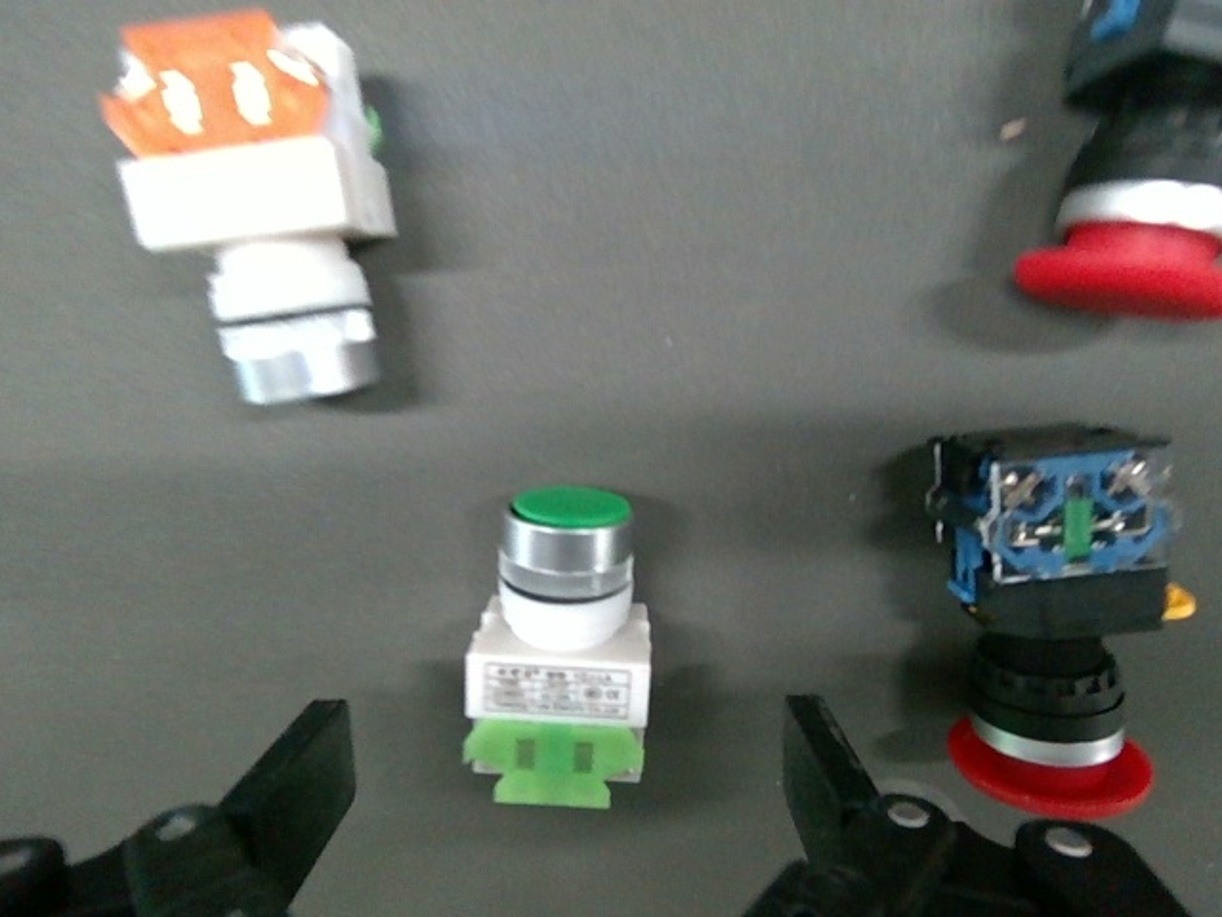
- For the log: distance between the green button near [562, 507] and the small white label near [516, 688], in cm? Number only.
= 3.7
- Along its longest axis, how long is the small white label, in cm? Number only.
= 2.9
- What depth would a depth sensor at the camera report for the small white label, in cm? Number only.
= 14.8
